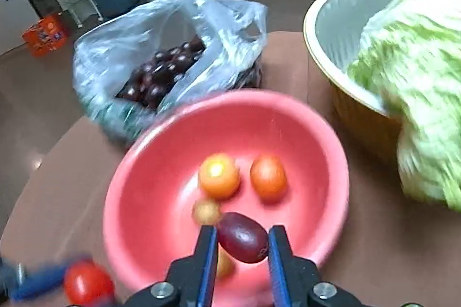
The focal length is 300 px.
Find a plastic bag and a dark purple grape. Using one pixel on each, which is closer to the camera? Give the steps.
Plastic bag: pixel (230, 29), depth ≈ 27.6 cm
Dark purple grape: pixel (241, 237), depth ≈ 12.4 cm
Comparison: 12.4 < 27.6
Answer: dark purple grape
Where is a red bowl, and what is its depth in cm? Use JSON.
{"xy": [149, 229], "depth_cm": 25.0}
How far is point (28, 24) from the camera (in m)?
2.545
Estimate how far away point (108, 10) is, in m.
2.126
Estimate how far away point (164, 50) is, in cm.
39.7
